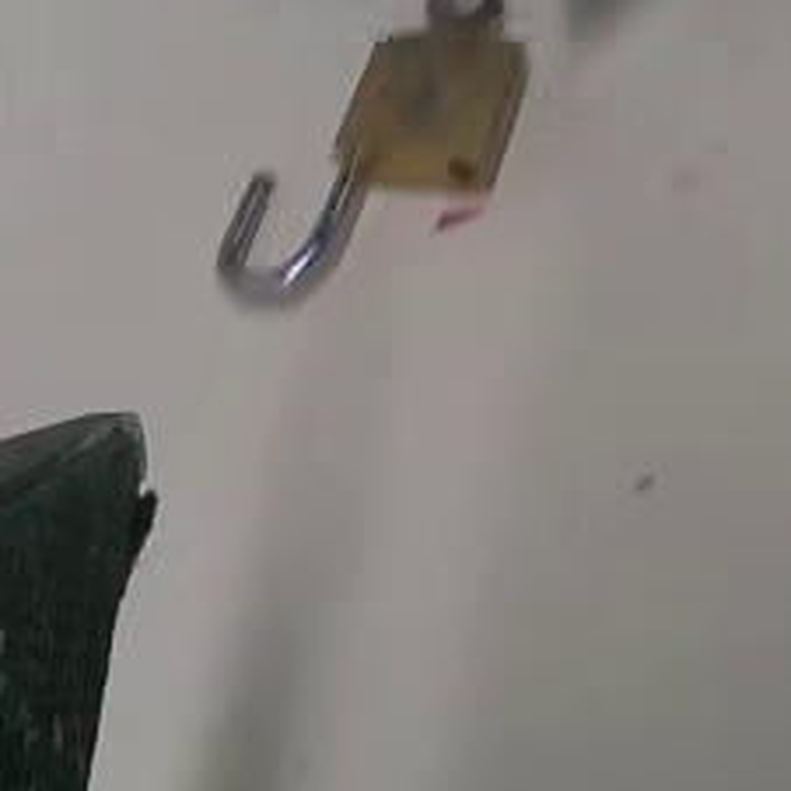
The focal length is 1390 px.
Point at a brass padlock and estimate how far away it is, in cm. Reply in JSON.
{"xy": [428, 120], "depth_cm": 20.0}
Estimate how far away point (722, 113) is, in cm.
19.3
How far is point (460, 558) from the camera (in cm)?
16.5
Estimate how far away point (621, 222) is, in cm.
18.7
